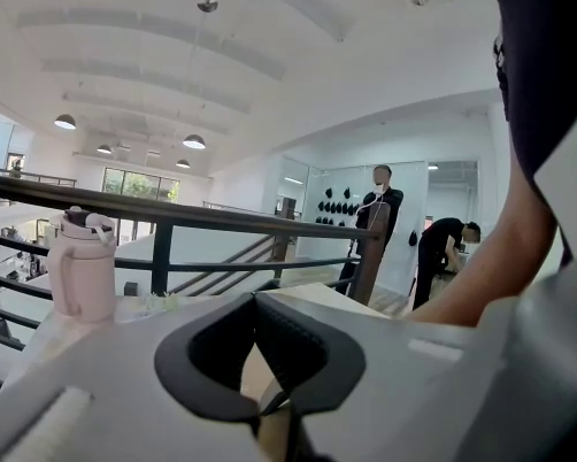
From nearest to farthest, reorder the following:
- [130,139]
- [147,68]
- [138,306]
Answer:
[138,306] → [147,68] → [130,139]

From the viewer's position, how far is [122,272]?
4.760 feet

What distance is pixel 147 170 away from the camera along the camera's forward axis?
434.7 centimetres

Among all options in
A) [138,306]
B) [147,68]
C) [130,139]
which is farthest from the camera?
[130,139]

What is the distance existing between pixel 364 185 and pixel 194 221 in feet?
12.66

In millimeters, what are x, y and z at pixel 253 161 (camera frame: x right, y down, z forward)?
(-789, -1624, 3770)

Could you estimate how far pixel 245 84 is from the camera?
277.7 centimetres

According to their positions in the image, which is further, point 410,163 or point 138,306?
point 410,163

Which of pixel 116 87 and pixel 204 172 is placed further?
pixel 204 172

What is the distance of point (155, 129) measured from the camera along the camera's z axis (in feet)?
12.64

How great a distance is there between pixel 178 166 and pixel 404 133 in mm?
6371

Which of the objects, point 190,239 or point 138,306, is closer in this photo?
point 138,306

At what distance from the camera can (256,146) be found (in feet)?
10.89

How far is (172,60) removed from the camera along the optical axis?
1819mm

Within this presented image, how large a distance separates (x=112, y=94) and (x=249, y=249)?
505.9cm

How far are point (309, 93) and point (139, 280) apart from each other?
3.50 meters

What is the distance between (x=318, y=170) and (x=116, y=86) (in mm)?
5503

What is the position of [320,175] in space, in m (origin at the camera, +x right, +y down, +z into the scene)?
(0.864, -1.458, 4.474)

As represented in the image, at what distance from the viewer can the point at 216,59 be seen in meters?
2.02

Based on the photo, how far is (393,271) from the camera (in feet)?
10.67

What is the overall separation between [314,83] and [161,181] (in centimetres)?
544.7

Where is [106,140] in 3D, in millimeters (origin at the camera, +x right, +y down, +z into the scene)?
(-5819, -2833, 3259)

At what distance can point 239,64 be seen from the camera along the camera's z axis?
2234 mm
